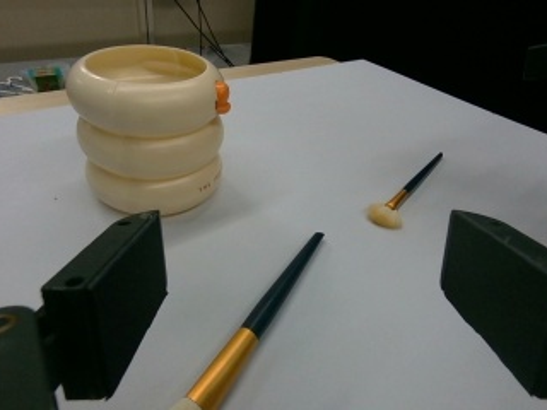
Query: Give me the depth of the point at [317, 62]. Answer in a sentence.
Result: Its depth is about 693 millimetres.
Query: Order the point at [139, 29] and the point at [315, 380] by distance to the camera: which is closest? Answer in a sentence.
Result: The point at [315, 380] is nearer.
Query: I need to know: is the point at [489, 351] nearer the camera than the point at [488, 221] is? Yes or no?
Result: No.
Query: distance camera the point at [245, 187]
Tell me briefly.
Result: Around 318 millimetres.
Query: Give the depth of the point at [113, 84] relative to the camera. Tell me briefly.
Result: About 216 millimetres from the camera.
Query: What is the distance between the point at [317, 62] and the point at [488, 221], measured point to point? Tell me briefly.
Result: Estimated: 662 millimetres.
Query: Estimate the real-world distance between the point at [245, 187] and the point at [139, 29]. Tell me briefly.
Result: Straight line: 1510 millimetres.
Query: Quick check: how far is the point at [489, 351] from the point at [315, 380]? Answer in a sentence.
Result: It comes to 110 millimetres.
